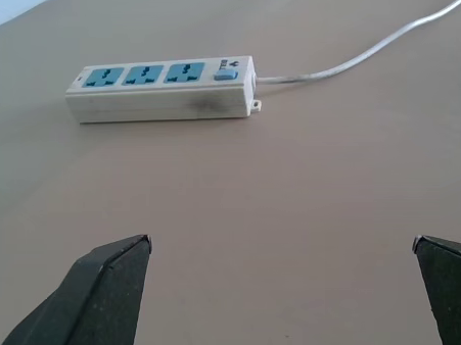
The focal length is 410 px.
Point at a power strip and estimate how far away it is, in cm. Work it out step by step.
Location: (185, 89)
Edges: (65, 96), (254, 86)
Apparent size = √((254 − 65)² + (96 − 86)²) = 189 px
Real size ≈ 18.2 cm
Depth = focal length × real size ÷ apparent size = 410 × 18.2 ÷ 189 = 39.5 cm
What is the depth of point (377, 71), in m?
0.401
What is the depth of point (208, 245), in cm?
28.3
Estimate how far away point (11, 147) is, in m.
0.408
